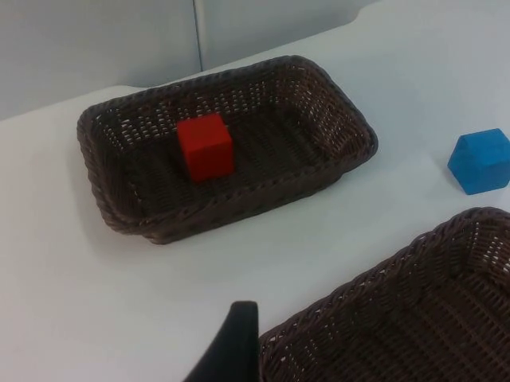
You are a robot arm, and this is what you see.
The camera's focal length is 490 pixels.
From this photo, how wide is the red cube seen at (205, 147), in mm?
Looks like 52 millimeters.

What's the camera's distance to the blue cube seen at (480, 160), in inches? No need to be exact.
Somewhere near 21 inches.

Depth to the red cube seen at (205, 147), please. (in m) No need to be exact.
Depth: 0.51 meters.

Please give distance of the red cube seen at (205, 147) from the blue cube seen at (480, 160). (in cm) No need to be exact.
29 centimeters or so.

